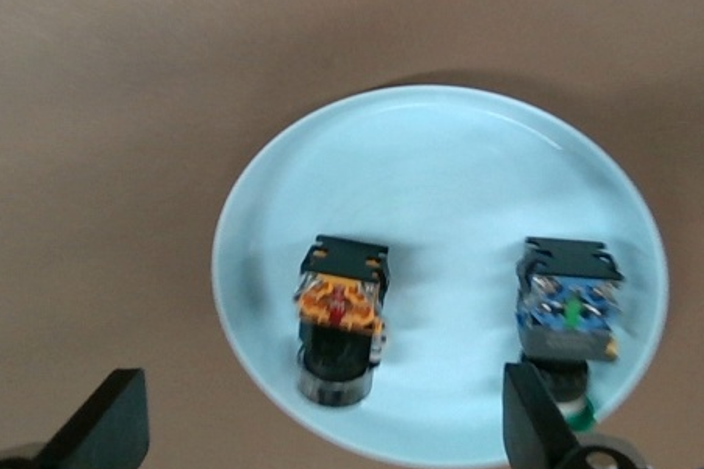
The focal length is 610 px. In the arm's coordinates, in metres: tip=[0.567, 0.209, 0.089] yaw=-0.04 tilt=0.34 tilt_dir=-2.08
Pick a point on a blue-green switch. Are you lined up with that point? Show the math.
Blue-green switch: at (570, 309)
Going straight down, the gripper lands at: (379, 209)
Offset right in the picture: about 0.077 m
Offset up in the picture: about -0.025 m
Picture right, in the arm's axes = (cos(yaw), sin(yaw)) = (cos(-0.04), sin(-0.04)) = (0.999, -0.040)
Picture up, in the arm's axes = (-sin(yaw), cos(yaw)) = (0.040, 0.999)
Move = offset right * picture right + offset up * picture up = 0.077 * (0.999, -0.040) + (-0.025) * (0.040, 0.999) = (0.076, -0.028) m
New position = tip + move = (0.567, 0.209) + (0.076, -0.028) = (0.643, 0.181) m
Distance to move = sqrt(0.076^2 + (-0.028)^2) = 0.081 m
Lined up (within 0.02 m)? 0.081 >= 0.02, so no
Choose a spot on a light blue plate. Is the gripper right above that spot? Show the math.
Light blue plate: at (443, 190)
Going straight down, the gripper lands at: (379, 209)
Offset right in the picture: about 0.027 m
Offset up in the picture: about 0.010 m
Picture right, in the arm's axes = (cos(yaw), sin(yaw)) = (cos(-0.04), sin(-0.04)) = (0.999, -0.040)
Picture up, in the arm's axes = (-sin(yaw), cos(yaw)) = (0.040, 0.999)
Move = offset right * picture right + offset up * picture up = 0.027 * (0.999, -0.040) + 0.010 * (0.040, 0.999) = (0.027, 0.009) m
New position = tip + move = (0.567, 0.209) + (0.027, 0.009) = (0.594, 0.218) m
Distance to move = sqrt(0.027^2 + 0.009^2) = 0.028 m
Lined up (within 0.02 m)? 0.028 >= 0.02, so no
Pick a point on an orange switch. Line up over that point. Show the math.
Orange switch: at (338, 321)
Going straight down, the gripper lands at: (379, 209)
Offset right in the picture: about -0.014 m
Offset up in the picture: about -0.038 m
Picture right, in the arm's axes = (cos(yaw), sin(yaw)) = (cos(-0.04), sin(-0.04)) = (0.999, -0.040)
Picture up, in the arm's axes = (-sin(yaw), cos(yaw)) = (0.040, 0.999)
Move = offset right * picture right + offset up * picture up = -0.014 * (0.999, -0.040) + (-0.038) * (0.040, 0.999) = (-0.016, -0.037) m
New position = tip + move = (0.567, 0.209) + (-0.016, -0.037) = (0.551, 0.172) m
Distance to move = sqrt((-0.016)^2 + (-0.037)^2) = 0.040 m
Lined up before the move (within 0.02 m)? 0.040 >= 0.02, so no
